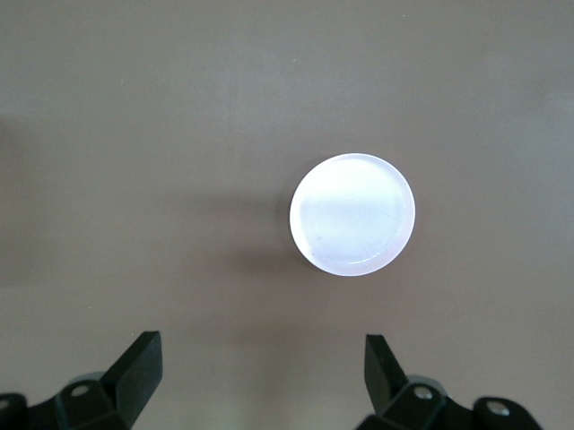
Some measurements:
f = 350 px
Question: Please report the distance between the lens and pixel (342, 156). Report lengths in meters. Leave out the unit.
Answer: 0.491

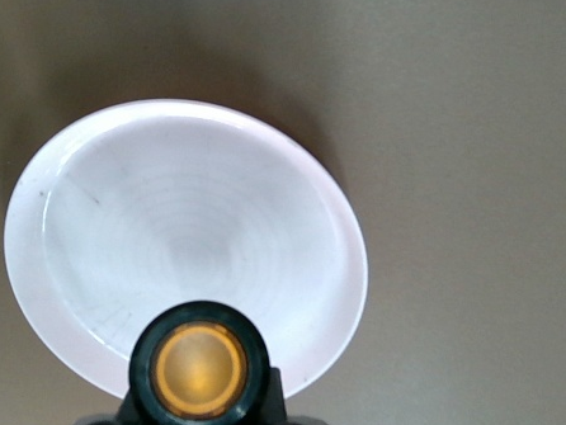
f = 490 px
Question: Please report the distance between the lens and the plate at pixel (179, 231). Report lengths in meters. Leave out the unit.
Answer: 0.246

